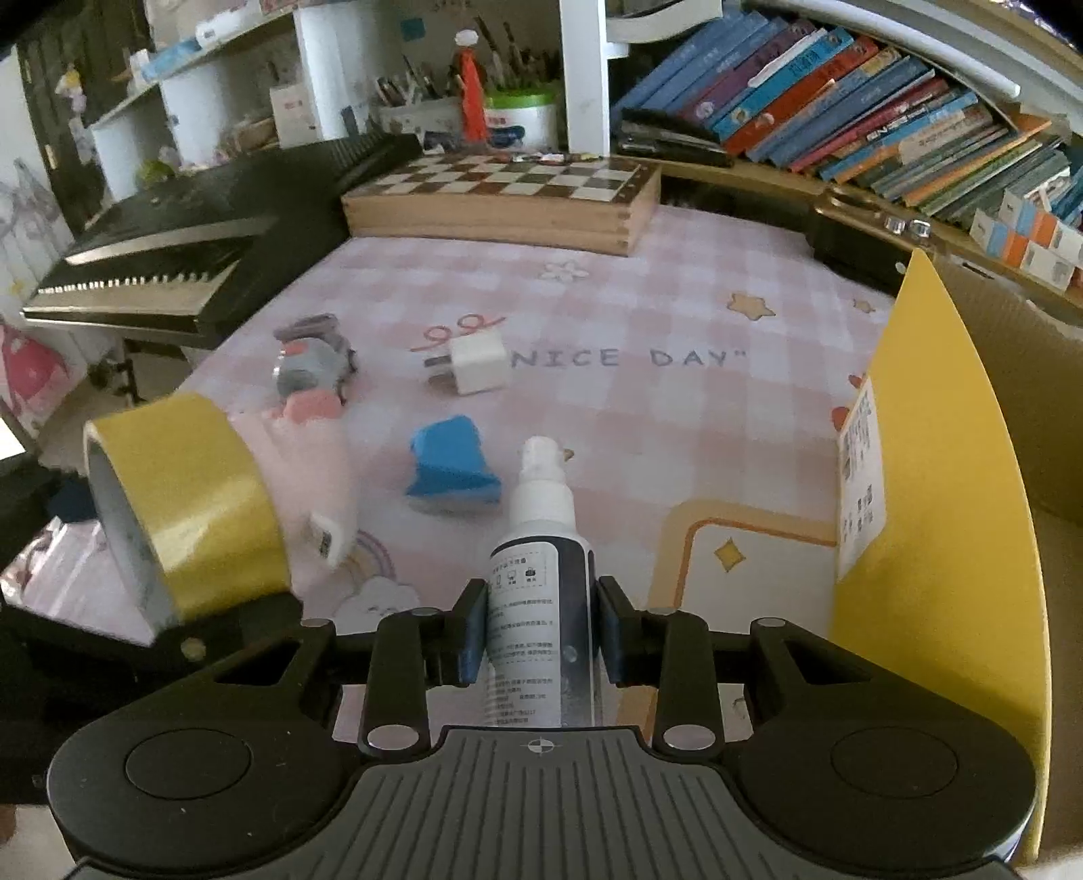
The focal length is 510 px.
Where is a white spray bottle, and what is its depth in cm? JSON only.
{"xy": [539, 633], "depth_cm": 11.6}
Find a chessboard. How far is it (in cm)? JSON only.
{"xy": [584, 203], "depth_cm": 35.8}
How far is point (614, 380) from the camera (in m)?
0.280
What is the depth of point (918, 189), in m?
0.391
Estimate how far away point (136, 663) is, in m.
0.081
